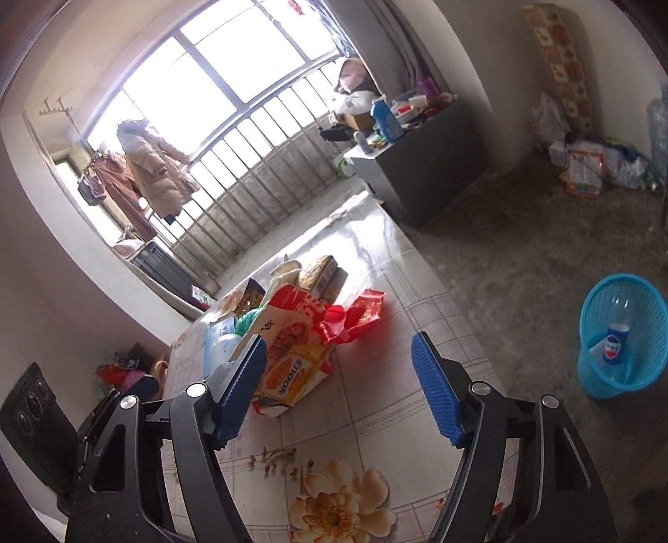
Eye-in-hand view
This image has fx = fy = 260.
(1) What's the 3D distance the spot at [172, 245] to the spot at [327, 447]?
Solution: Approximately 263.1 centimetres.
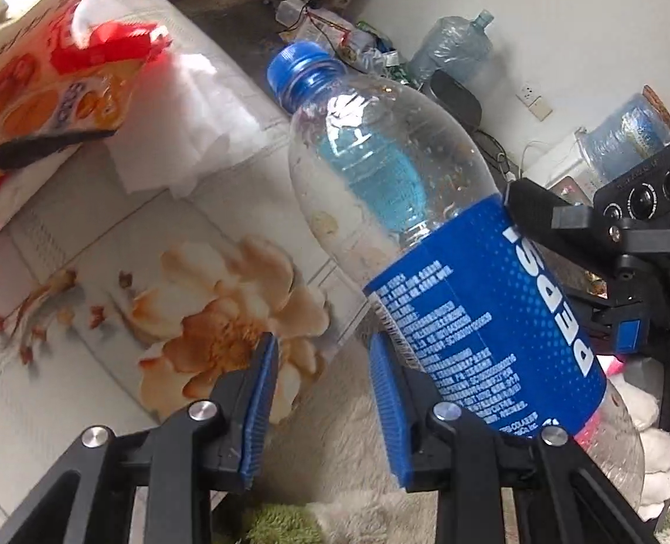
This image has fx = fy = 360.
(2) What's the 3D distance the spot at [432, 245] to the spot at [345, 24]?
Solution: Approximately 143.9 centimetres.
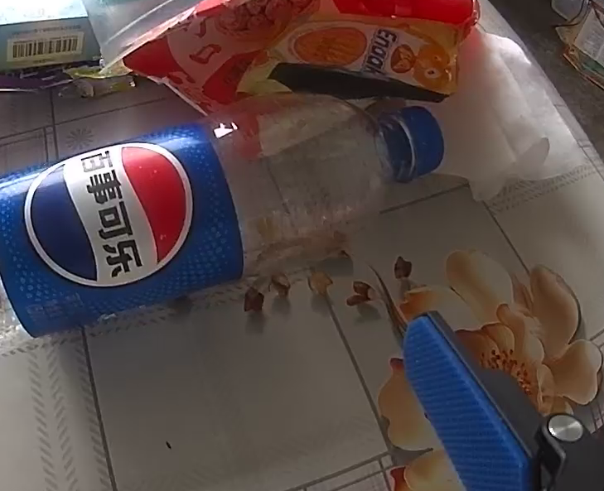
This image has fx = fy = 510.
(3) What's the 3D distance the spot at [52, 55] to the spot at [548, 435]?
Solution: Approximately 27.1 centimetres.
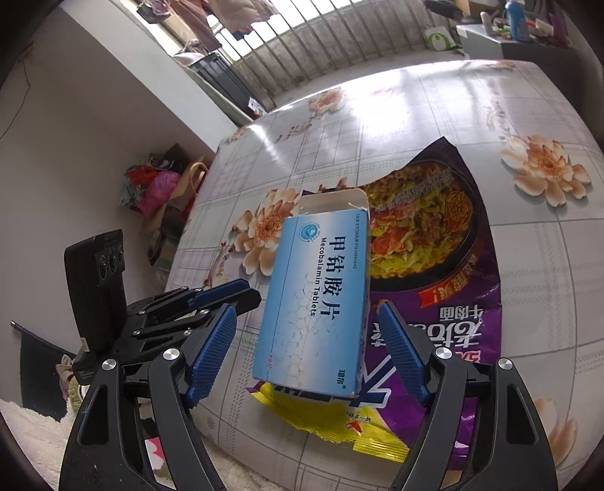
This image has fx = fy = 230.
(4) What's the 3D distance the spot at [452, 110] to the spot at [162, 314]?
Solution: Approximately 37.1 centimetres.
